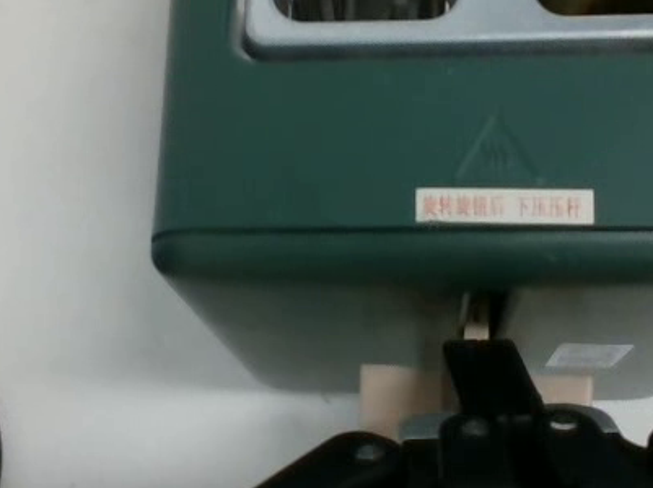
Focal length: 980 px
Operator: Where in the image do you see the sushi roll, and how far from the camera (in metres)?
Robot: The camera can't see the sushi roll from here.
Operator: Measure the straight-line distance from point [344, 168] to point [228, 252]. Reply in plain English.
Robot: Just about 0.025 meters.
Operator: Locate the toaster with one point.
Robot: [500, 122]
